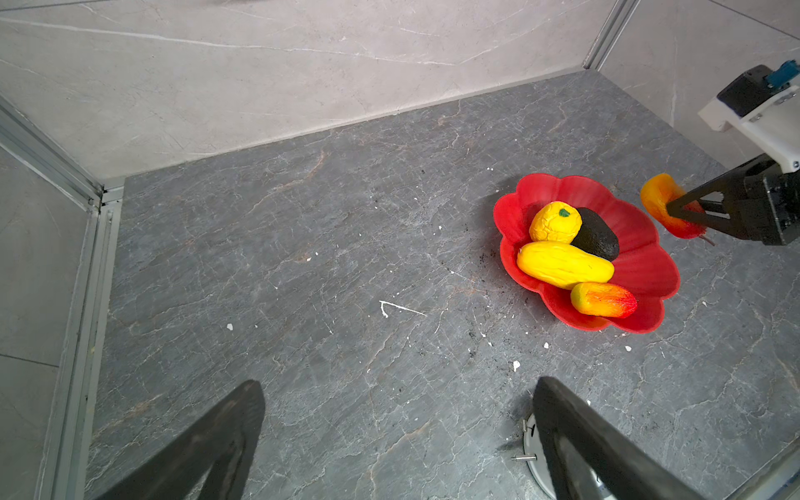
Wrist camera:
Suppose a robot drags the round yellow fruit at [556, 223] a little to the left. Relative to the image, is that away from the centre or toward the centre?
Toward the centre
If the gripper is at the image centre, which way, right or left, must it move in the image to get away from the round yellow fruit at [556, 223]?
Left
